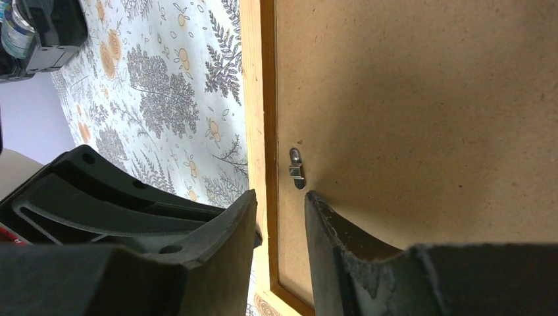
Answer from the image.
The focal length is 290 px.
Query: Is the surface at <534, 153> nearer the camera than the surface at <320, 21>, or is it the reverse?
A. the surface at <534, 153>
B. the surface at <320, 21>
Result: A.
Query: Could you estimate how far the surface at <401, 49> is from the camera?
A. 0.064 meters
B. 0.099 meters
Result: B.
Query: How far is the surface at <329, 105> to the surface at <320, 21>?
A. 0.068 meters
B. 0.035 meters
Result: B.
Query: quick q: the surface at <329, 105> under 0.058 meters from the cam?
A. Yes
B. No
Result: B.
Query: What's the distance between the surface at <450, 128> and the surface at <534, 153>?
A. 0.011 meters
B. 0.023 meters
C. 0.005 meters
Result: B.
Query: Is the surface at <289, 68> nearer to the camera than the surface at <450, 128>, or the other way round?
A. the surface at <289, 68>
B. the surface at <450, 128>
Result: B.
